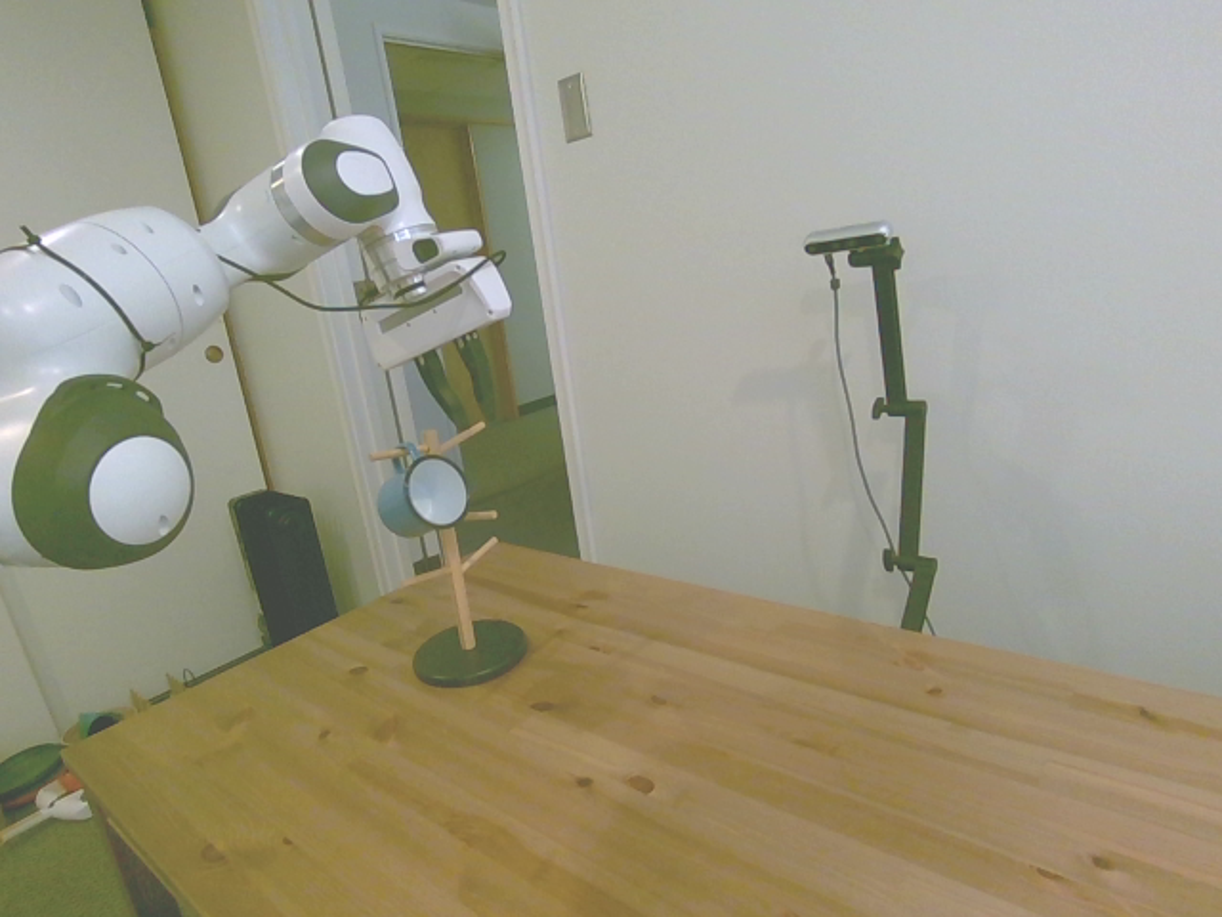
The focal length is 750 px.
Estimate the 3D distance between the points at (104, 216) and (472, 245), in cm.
34.5
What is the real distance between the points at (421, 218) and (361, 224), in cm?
8.2
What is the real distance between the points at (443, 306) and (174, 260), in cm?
30.6
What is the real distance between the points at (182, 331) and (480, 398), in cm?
33.5
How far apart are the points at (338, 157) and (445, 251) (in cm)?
12.9
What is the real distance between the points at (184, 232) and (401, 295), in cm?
27.8
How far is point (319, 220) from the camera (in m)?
0.723
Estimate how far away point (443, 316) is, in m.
0.824
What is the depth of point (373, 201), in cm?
74.0
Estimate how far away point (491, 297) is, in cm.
78.6
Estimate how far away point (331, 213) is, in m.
0.717
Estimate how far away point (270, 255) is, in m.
0.766
